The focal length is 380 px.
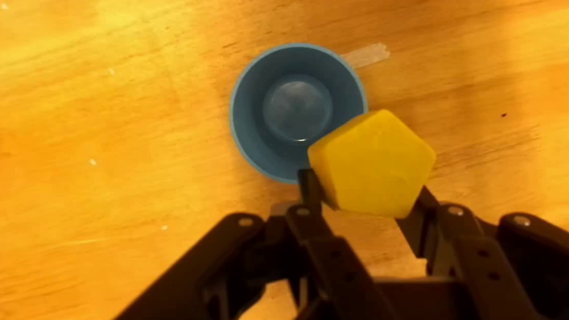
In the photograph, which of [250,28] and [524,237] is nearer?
[524,237]

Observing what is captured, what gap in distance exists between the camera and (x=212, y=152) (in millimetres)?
307

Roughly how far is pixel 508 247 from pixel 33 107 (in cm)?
34.1

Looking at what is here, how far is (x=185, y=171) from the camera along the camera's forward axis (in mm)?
311

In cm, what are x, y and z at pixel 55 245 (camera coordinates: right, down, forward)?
(-19.3, 7.3, 32.4)

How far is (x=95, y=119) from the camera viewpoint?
308mm

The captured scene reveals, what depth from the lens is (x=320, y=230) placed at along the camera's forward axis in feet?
0.375

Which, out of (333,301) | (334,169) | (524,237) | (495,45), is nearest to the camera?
(333,301)

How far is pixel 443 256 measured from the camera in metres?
0.109

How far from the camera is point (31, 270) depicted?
328 millimetres

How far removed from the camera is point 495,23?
0.281 meters

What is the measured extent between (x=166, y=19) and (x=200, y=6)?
28mm

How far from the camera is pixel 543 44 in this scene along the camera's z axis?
0.921 feet

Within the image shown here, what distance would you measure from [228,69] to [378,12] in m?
0.122

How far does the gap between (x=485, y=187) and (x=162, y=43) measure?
279mm

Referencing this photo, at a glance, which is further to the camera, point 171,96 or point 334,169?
point 171,96

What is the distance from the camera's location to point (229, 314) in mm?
104

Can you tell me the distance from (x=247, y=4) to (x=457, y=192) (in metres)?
0.221

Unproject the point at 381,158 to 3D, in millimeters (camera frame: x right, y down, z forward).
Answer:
(36, 0, 138)

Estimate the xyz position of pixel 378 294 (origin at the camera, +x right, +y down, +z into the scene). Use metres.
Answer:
(0.020, 0.029, 0.080)

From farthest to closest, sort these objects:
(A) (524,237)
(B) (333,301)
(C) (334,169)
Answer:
(C) (334,169) > (A) (524,237) > (B) (333,301)

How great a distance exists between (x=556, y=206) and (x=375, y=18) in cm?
20.6

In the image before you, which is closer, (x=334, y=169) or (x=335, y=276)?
(x=335, y=276)
